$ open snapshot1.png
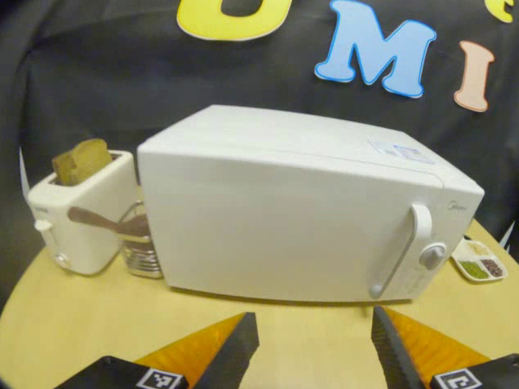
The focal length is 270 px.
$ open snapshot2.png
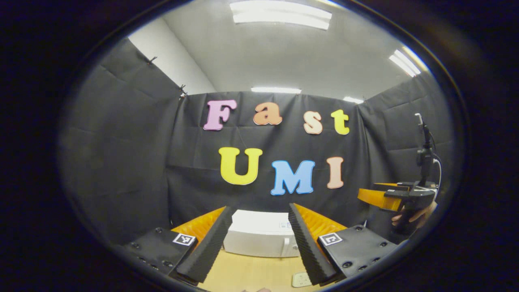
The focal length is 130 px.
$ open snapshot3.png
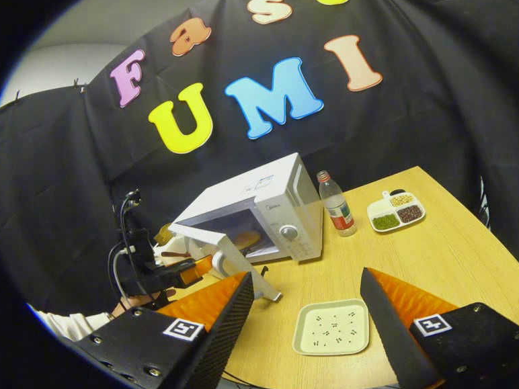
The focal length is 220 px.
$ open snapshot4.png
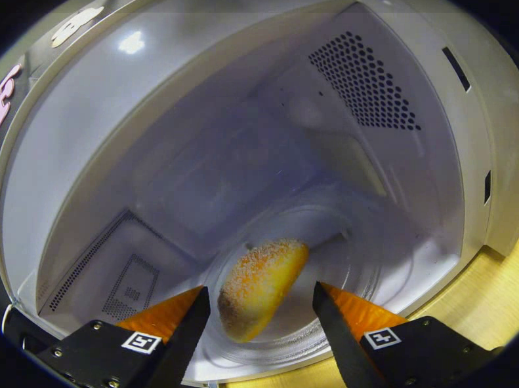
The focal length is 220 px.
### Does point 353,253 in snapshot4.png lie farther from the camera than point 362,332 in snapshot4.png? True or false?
true

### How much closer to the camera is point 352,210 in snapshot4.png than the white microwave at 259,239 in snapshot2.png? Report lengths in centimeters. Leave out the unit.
26.5

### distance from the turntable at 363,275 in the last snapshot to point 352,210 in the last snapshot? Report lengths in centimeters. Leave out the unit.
9.4

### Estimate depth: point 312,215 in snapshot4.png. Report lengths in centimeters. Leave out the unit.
26.6

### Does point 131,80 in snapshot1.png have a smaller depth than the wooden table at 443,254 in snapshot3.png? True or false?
false

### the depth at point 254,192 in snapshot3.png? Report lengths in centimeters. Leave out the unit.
53.3

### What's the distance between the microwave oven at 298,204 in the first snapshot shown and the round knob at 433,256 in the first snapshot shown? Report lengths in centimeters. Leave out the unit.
21.9

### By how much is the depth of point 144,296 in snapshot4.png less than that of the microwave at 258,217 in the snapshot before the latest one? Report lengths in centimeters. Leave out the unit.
34.3

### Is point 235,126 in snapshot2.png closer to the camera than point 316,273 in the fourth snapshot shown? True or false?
false

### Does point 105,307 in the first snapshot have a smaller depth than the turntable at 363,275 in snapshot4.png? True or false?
false

